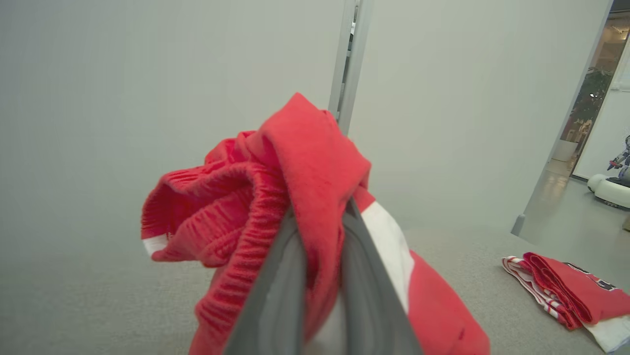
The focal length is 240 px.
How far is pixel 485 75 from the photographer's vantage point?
0.80 metres

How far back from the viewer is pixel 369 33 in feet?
2.20

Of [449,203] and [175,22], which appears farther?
[449,203]

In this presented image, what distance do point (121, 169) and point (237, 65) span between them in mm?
400

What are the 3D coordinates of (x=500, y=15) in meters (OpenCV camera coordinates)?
(0.599, -0.496, 0.741)

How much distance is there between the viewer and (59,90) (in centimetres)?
51.0

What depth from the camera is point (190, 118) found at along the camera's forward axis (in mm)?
611

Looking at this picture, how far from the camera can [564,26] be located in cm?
81.5

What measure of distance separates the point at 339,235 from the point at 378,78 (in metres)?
0.73

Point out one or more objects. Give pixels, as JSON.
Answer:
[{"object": "cloth", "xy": [305, 148]}]

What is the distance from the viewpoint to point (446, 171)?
0.90 metres

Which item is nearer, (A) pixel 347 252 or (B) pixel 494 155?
(A) pixel 347 252

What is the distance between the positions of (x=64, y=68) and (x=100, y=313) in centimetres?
55.0

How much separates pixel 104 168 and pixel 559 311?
960 mm

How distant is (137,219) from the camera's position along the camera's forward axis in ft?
2.15

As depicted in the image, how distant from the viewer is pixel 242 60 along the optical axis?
60.2cm

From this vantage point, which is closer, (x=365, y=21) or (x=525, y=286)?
(x=525, y=286)

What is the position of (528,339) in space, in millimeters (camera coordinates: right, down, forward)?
(287, 227, 301)
